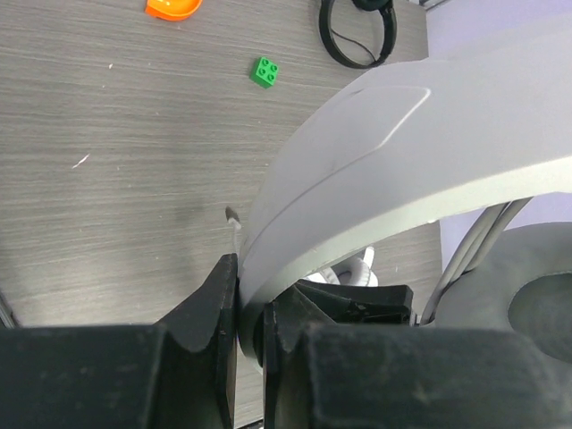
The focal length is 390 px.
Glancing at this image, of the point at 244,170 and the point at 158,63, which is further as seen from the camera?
the point at 244,170

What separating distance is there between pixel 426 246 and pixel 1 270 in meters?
0.720

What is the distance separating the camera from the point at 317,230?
85 millimetres

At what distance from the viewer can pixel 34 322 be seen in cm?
39.8

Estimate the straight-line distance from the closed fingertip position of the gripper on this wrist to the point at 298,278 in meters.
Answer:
0.060

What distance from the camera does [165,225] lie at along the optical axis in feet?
1.603

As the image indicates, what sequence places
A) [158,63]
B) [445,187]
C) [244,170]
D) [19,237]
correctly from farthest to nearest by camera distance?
[244,170]
[158,63]
[19,237]
[445,187]

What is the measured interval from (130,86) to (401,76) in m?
0.455

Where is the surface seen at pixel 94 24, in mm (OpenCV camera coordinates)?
(-230, -229, 445)

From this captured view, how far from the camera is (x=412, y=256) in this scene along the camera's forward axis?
0.774 metres

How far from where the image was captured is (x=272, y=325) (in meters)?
0.080

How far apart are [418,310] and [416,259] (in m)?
0.100

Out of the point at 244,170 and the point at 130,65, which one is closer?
the point at 130,65

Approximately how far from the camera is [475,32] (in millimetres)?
781

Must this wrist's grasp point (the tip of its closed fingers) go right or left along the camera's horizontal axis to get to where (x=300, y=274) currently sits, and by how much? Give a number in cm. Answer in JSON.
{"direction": "right", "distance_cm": 1.8}

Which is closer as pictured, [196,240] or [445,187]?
[445,187]

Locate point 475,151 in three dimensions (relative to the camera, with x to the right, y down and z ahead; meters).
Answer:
(0.034, -0.011, 0.072)

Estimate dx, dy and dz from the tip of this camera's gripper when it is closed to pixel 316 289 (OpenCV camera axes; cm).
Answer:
(4.2, 4.8, 19.9)

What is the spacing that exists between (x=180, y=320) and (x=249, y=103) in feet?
1.716

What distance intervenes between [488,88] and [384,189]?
2.7 cm

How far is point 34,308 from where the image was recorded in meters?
0.398

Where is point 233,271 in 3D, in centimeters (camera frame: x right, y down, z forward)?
(-1.6, 1.8, 12.0)

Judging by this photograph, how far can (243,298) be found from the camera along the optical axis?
0.339 feet

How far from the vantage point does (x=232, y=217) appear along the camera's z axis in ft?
1.766

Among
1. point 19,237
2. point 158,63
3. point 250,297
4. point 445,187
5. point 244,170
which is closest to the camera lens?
point 445,187

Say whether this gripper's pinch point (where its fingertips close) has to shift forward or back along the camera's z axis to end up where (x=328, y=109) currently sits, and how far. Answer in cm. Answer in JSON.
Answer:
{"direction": "back", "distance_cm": 4.4}

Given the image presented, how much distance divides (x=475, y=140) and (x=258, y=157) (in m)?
0.513
